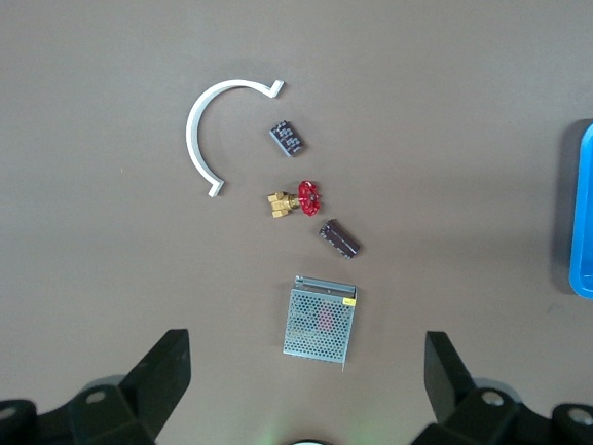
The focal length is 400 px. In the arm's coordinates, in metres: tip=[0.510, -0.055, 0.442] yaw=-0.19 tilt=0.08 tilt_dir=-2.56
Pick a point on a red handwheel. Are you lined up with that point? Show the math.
Red handwheel: pixel (306, 192)
Going straight down, the gripper lands at: (343, 200)
Offset right in the image ≈ -0.050 m
Offset up in the image ≈ 0.017 m
Image right, in the arm's axes = (cos(yaw), sin(yaw)) = (cos(-0.19), sin(-0.19)) = (0.982, -0.189)
Image up, in the arm's axes = (-sin(yaw), cos(yaw)) = (0.189, 0.982)
Move = offset right × image right + offset up × image up = -0.050 × (0.982, -0.189) + 0.017 × (0.189, 0.982) = (-0.046, 0.026) m
New position = tip + move = (0.510, -0.055) + (-0.046, 0.026) = (0.464, -0.029) m
Length of the move = √((-0.046)² + 0.026²) = 0.053 m
Lined up (within 0.02 m)? 0.053 ≥ 0.02, so no
